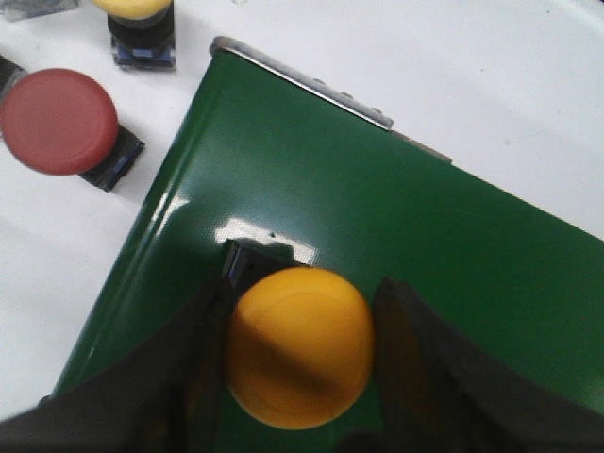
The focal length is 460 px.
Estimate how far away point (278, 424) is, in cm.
11.3
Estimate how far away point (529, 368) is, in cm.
21.4
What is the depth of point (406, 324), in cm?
10.0
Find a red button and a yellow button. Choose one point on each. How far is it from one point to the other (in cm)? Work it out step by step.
Red button: at (58, 113), depth ≈ 16.4 cm
Yellow button: at (300, 326), depth ≈ 11.3 cm
Offset across the image ≈ 10.6 cm
Depth offset = 16.4 - 11.3 = 5.1 cm
Total distance = √(offset across the image² + depth offset²) = √(10.6² + 5.1²) = 11.8 cm
